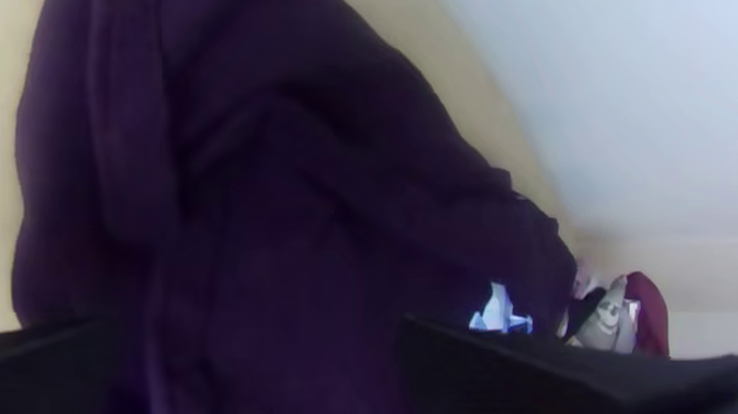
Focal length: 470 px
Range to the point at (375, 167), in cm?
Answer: About 23.3 centimeters.
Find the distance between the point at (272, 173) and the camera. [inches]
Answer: Roughly 7.3 inches.
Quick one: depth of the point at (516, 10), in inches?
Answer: Roughly 19.8 inches from the viewpoint.
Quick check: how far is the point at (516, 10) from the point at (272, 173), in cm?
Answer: Roughly 44.1 centimeters.
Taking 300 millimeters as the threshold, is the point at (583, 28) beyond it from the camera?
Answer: Yes.
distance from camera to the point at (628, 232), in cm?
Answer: Approximately 110.0 centimeters.
